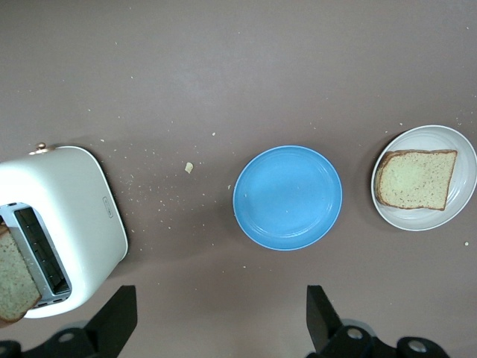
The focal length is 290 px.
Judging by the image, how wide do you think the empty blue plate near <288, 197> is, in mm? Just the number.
201
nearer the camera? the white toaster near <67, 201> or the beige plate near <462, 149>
white toaster
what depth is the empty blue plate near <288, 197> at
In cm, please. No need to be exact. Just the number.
54
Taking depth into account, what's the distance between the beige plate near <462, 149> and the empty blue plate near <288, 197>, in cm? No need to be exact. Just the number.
32
